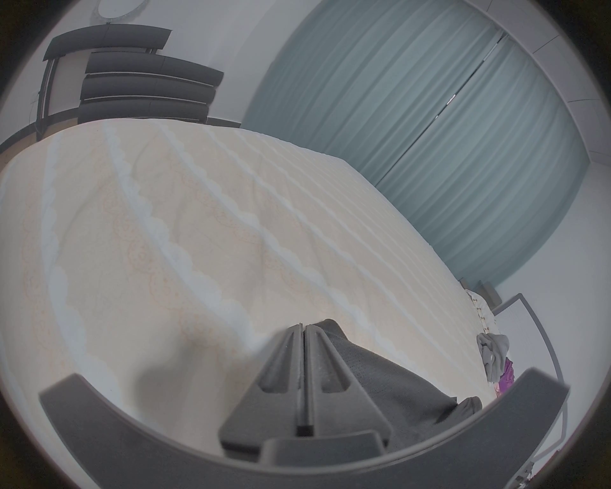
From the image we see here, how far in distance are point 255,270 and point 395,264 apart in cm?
28.7

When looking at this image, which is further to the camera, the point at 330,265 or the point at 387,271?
the point at 387,271

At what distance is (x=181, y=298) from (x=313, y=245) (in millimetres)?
136

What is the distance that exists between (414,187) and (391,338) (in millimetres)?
1428

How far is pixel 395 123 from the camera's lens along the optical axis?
1.029m

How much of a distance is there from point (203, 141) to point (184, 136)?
30 millimetres

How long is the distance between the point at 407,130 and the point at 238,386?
1.609 m

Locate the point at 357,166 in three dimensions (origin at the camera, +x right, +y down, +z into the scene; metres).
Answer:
(0.456, -0.682, 1.310)

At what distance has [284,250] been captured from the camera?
0.498ft

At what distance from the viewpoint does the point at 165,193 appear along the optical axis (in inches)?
4.35

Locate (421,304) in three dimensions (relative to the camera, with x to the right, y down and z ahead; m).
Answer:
(0.223, 0.115, 0.263)

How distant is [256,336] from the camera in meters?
0.089

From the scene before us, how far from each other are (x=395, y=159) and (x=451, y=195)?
55.9 cm

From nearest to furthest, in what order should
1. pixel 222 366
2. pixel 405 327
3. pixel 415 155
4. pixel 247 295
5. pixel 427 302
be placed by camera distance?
pixel 222 366 → pixel 247 295 → pixel 405 327 → pixel 427 302 → pixel 415 155

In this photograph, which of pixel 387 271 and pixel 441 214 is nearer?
pixel 387 271

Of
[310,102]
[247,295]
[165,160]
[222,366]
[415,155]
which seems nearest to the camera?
[222,366]

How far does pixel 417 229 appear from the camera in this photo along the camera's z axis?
129.1cm

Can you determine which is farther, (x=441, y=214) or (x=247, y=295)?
(x=441, y=214)

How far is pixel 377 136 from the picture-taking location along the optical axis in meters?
1.137

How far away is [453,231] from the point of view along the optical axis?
114.6 cm

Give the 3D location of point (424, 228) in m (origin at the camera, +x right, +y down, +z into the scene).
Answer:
(1.056, -0.147, 1.259)

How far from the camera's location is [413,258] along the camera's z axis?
17.14 inches

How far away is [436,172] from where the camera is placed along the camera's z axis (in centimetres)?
104.2
